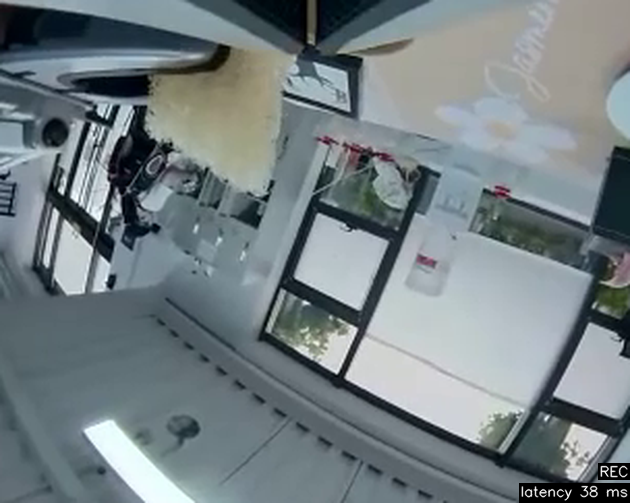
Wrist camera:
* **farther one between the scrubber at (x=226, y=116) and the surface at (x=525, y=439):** the surface at (x=525, y=439)
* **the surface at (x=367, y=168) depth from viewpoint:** 2.82 m
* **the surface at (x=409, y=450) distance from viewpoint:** 2.52 m
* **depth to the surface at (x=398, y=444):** 2.55 m
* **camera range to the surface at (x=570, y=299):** 2.25 m
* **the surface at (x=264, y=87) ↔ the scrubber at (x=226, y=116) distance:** 0.02 m
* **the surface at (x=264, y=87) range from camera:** 0.12 m
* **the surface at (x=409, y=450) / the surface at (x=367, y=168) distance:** 2.58 m
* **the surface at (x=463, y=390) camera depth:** 2.63 m
